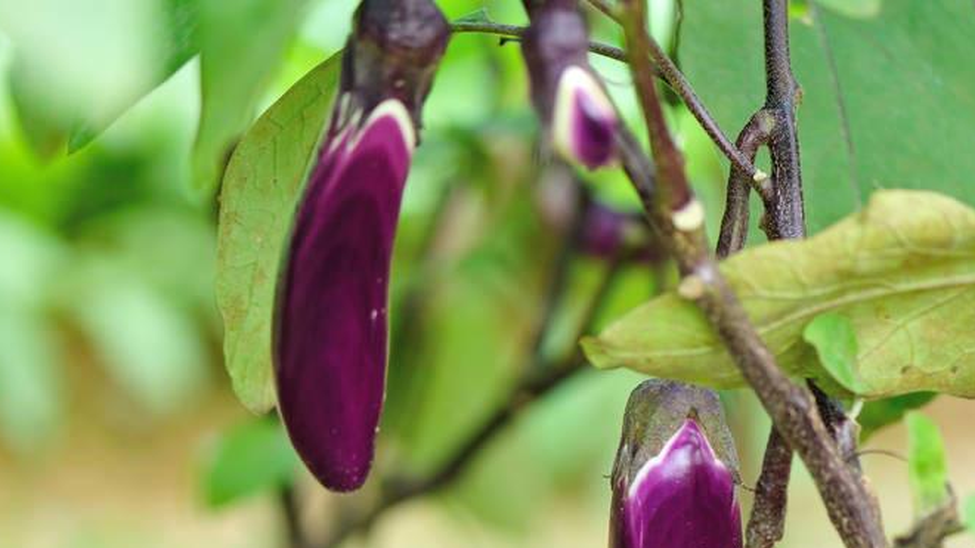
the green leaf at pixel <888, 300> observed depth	73 centimeters
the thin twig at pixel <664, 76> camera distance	75 centimeters
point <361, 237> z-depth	71 centimeters
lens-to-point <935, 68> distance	86 centimeters
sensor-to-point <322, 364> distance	71 centimeters
